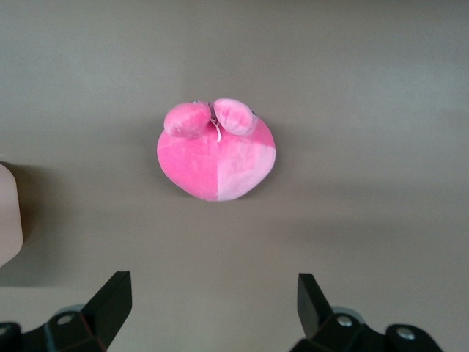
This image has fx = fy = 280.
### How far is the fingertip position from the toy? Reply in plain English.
The toy sits 22.8cm from the gripper's fingertips.

